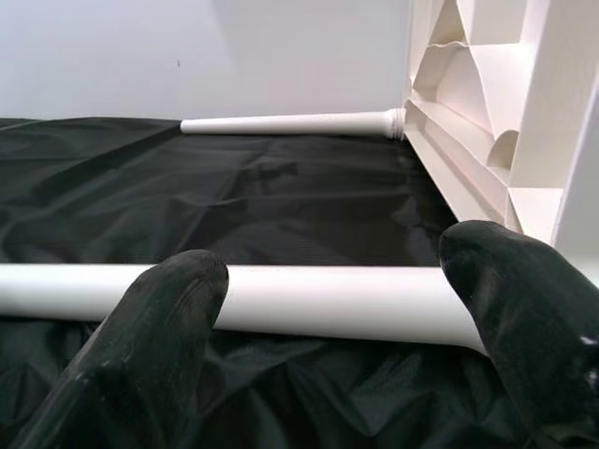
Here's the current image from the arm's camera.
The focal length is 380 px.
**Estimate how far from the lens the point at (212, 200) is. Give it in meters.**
Somewhere near 0.388m.

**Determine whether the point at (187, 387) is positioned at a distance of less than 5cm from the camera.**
no

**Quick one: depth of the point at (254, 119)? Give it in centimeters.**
That's 65.1cm.

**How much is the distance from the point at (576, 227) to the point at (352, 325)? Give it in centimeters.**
Straight line: 9.7cm.

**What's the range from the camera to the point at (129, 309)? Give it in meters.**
0.066m.

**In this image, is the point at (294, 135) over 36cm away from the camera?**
yes

